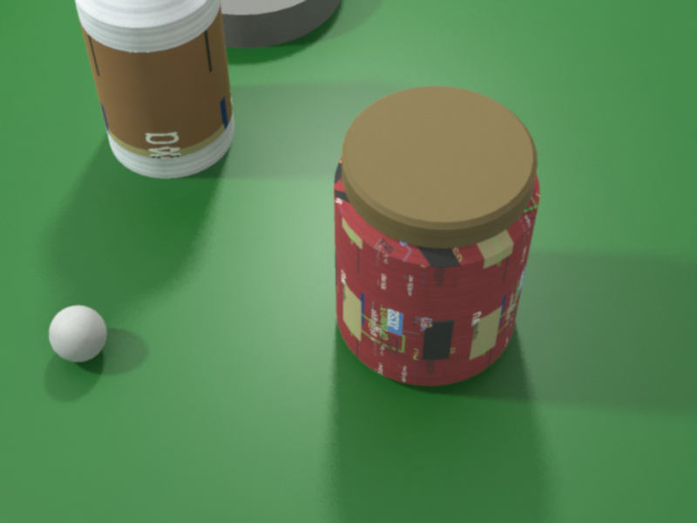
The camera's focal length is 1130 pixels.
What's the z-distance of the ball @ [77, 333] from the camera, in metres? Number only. 0.495
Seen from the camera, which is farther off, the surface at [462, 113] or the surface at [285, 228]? surface at [285, 228]
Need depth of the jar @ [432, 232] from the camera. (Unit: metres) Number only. 0.419
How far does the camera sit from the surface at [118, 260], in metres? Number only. 0.549
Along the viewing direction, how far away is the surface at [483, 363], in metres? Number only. 0.497
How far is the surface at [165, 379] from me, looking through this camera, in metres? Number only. 0.507
